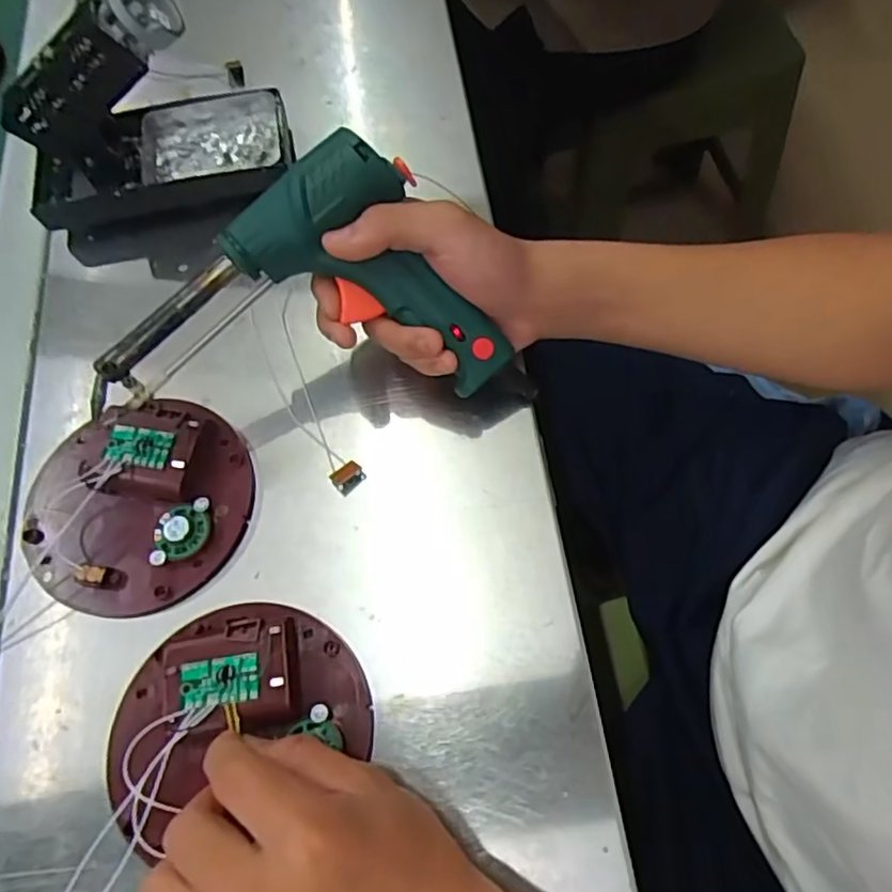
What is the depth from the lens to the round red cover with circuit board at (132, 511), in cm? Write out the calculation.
Edges: (24, 508), (254, 508)
True size across the view ≈ 12.4 cm
Size in pixels = 254 - 24 = 230 px
Focal length ≈ 650 px
Depth = focal length × true size / size in pixels = 650 × 12.4 / 230 = 35.0 cm
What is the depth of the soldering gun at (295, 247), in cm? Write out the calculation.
Edges: (99, 358), (513, 358)
True size across the view ≈ 21.4 cm
Size in pixels = 513 - 99 = 414 px
Depth = focal length × true size / size in pixels = 650 × 21.4 / 414 = 33.6 cm
